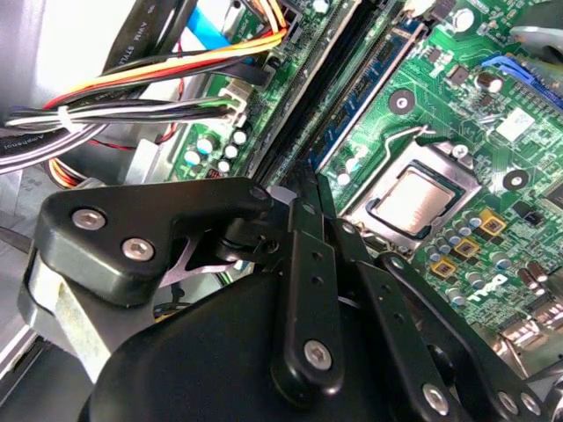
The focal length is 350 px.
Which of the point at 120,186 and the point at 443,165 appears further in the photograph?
the point at 443,165

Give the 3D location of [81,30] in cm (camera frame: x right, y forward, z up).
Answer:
(-9.9, 17.1, 8.8)

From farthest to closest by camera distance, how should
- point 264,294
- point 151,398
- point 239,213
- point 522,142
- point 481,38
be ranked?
point 522,142 > point 481,38 > point 239,213 > point 264,294 > point 151,398

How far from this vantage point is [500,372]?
0.090 m

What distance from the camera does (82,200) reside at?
7.8 centimetres

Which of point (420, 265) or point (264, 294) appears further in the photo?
point (420, 265)

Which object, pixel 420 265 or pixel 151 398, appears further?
pixel 420 265

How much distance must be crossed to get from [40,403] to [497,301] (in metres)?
0.280

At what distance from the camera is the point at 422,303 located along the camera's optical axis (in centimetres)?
10.8

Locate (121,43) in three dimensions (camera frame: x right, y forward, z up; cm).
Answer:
(-4.9, 10.7, 5.1)

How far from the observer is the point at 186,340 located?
0.064m

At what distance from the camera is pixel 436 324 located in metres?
0.103

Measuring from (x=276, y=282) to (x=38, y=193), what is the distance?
14.1 cm

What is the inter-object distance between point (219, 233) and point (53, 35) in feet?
0.484

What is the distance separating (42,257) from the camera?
7.2 centimetres

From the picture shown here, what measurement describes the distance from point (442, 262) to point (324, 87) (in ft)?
0.397

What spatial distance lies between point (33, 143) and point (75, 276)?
0.262 ft

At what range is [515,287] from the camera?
21.5cm

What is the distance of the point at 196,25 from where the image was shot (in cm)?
11.4

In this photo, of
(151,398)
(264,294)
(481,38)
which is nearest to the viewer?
(151,398)

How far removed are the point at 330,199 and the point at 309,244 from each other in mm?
59

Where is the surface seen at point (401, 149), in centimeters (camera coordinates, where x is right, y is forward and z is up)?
(5.9, 17.0, 2.9)

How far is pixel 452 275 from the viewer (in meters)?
0.213
